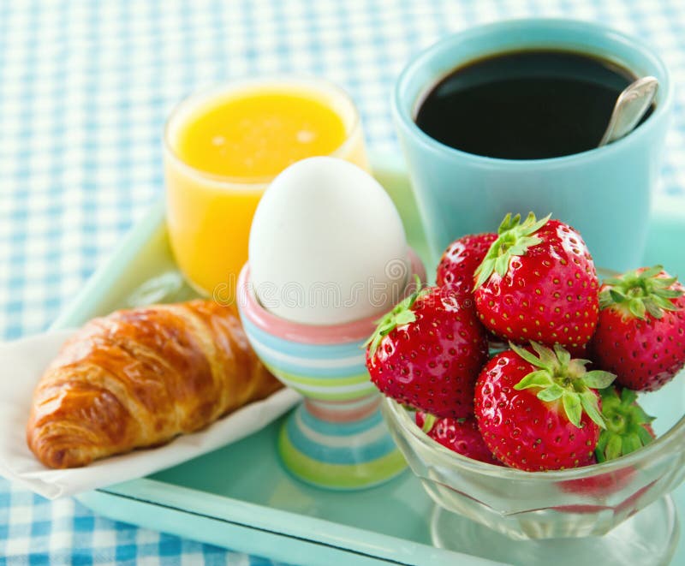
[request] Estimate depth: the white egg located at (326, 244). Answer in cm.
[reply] About 43.9 centimetres.
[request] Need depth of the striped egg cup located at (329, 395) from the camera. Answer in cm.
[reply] About 46.8 centimetres.
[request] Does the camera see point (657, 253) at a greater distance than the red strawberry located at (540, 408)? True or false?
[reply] True.
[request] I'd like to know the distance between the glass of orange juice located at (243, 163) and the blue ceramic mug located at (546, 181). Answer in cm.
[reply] About 11.6 centimetres.
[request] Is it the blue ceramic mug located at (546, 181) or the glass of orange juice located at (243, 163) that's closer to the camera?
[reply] The blue ceramic mug.
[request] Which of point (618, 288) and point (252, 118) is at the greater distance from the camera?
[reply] Point (252, 118).
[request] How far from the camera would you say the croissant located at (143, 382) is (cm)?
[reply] About 47.4 centimetres.
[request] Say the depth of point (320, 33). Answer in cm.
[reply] About 71.5 centimetres.
